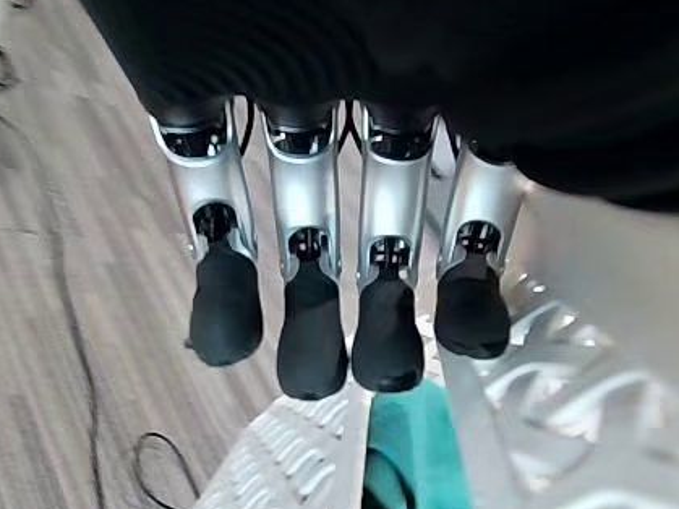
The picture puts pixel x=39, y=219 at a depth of 1030 millimetres.
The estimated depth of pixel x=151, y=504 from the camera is 745 millimetres.
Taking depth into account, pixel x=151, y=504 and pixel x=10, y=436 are 219 millimetres apart.
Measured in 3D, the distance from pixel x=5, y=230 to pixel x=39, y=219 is 77 millimetres.
